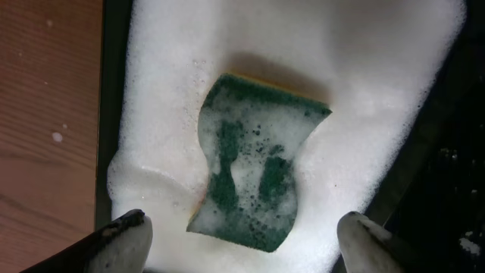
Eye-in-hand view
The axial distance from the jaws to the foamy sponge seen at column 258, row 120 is 6.1 cm.
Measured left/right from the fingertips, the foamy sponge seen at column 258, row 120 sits 0.9 cm right.
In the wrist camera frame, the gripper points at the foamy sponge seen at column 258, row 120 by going up.
